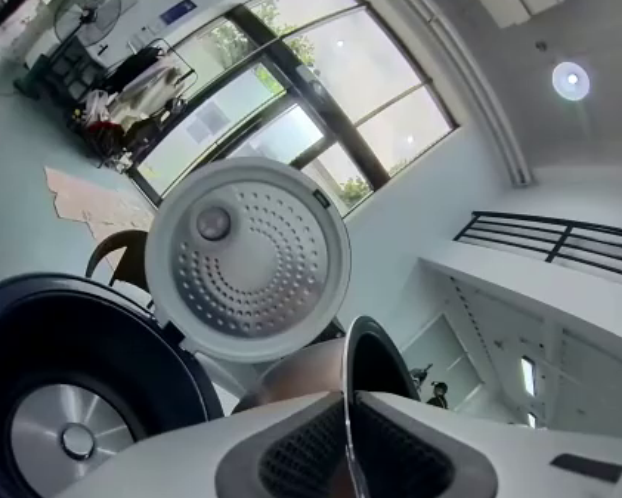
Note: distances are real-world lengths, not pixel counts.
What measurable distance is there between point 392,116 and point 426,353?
4932 millimetres

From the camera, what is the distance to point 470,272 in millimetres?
2547

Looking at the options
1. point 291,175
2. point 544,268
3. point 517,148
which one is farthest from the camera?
point 517,148

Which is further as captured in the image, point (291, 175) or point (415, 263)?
point (415, 263)

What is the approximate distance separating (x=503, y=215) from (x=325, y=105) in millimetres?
3593

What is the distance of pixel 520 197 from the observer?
332.8cm

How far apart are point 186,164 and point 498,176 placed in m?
5.924

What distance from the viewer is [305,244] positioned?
0.334 m

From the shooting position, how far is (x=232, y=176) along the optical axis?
31.5 cm

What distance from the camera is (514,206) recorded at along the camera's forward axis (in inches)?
128.03

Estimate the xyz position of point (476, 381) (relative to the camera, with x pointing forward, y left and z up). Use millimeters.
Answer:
(4753, -4792, -3829)

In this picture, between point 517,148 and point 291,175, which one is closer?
point 291,175

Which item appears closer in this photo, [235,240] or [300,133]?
[235,240]

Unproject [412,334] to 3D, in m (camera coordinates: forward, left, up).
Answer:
(4.030, -2.053, -1.725)

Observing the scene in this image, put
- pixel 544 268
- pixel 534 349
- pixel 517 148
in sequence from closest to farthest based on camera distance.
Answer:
pixel 544 268
pixel 534 349
pixel 517 148

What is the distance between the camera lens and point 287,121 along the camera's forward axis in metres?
3.503

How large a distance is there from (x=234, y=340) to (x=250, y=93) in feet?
13.563

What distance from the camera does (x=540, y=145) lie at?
282.6cm

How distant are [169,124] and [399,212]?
401.4 centimetres

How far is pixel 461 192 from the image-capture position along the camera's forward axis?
3753 millimetres

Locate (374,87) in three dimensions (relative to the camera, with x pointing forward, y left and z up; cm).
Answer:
(355.6, -101.2, 290.4)

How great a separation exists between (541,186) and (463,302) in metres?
2.941

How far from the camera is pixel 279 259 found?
1.099 feet
